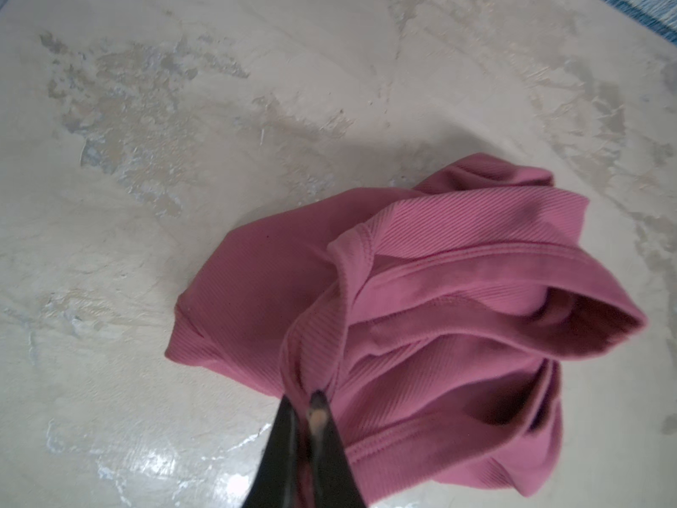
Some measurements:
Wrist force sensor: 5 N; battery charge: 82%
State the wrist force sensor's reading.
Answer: 5 N
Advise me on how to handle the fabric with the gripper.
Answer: Pinch a raised fold firmly and lift slowly so the fabric can unfold without snagging.
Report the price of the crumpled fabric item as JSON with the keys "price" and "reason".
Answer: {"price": null, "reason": "The photo doesn't show what it cost."}
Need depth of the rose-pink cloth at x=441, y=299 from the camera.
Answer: Maybe 17.4 cm.
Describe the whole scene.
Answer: A crumpled, ribbed pink cloth or garment lies on a pale, worn surface with patchy marks and shiny reflections. Dark gripper fingers reach in from the bottom edge and are at the fabric. A bit of something blue shows in the top right corner.
